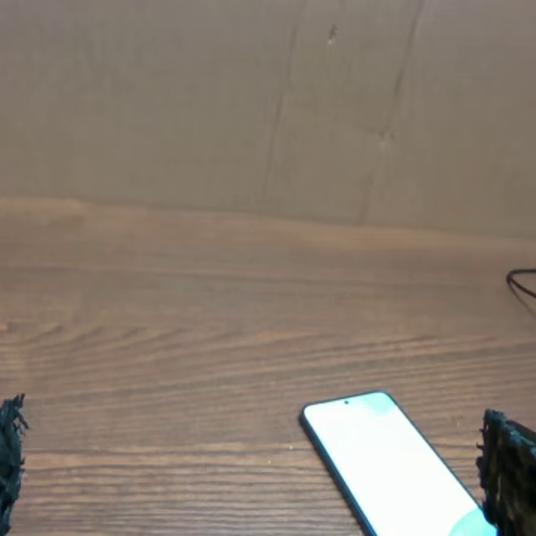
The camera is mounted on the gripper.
I need to line up with the phone at (408, 498). How far sideways? Round it. Reply in plain English.
Answer: The horizontal offset in the image from the tool tip to the phone at (408, 498) is 0.09 metres right.
Based on the wrist camera, what up or down move of the end effector aligns it with the phone at (408, 498)? Round it. Reply in plain English.
Answer: For the arm to point straight at the phone at (408, 498), its up/down shift in the gripper's own frame is 0.18 metres down.
Distance from the jaw tips to the phone at (408, 498) along the approach axis? Round it. Reply in plain English.
Answer: In the gripper's forward direction, the gap from the tips to the phone at (408, 498) measures 0.13 metres.
